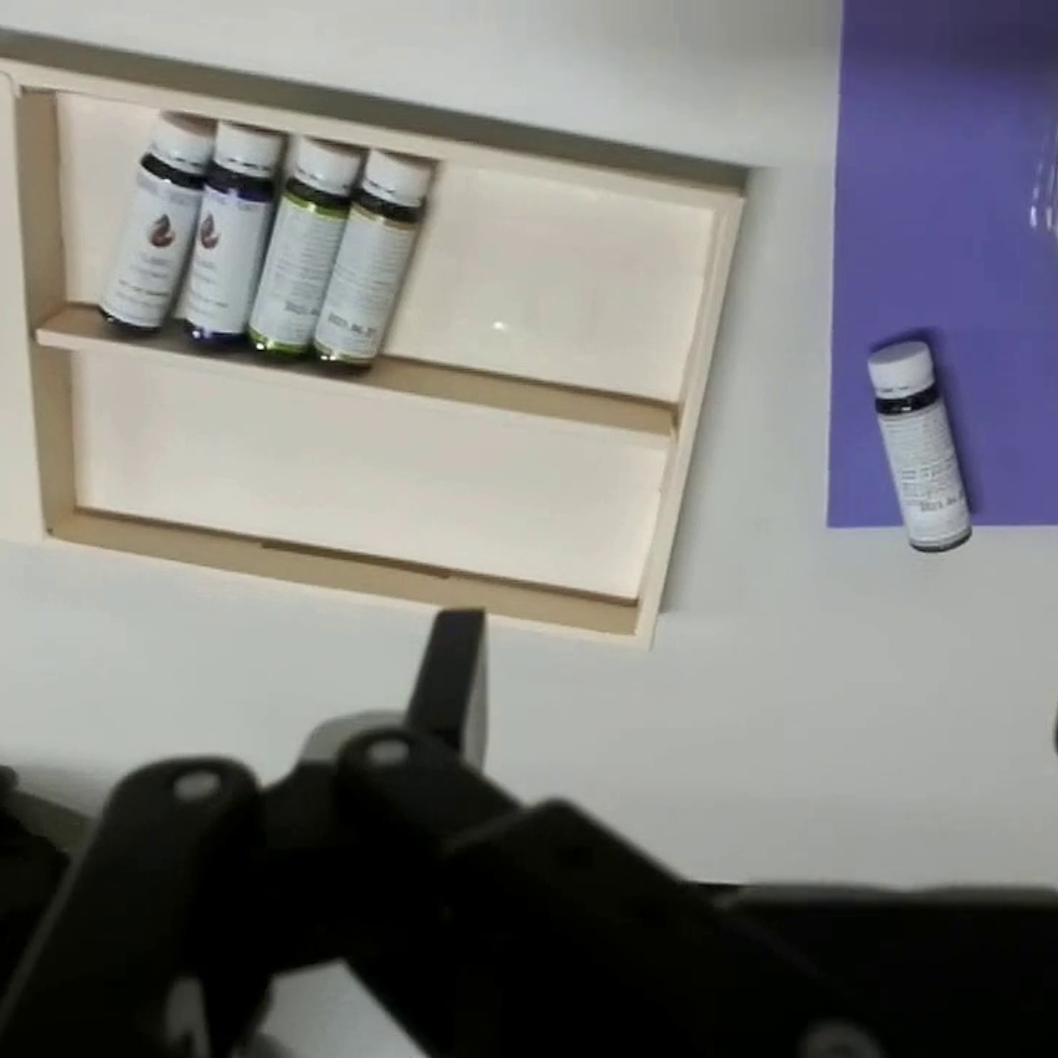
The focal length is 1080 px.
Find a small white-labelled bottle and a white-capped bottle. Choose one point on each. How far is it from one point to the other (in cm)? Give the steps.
Small white-labelled bottle: pixel (908, 406), depth ≈ 39.0 cm
White-capped bottle: pixel (315, 203), depth ≈ 37.8 cm
Offset in the image plane ≈ 22.3 cm
Depth offset = 39.0 − 37.8 = 1.2 cm
Distance = √(offset in the image plane² + depth offset²) = √(22.3² + 1.2²) = 22.3 cm
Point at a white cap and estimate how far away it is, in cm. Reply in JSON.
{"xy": [400, 174], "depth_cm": 37.2}
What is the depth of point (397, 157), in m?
0.372
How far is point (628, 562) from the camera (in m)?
0.444
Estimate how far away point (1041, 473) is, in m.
0.416
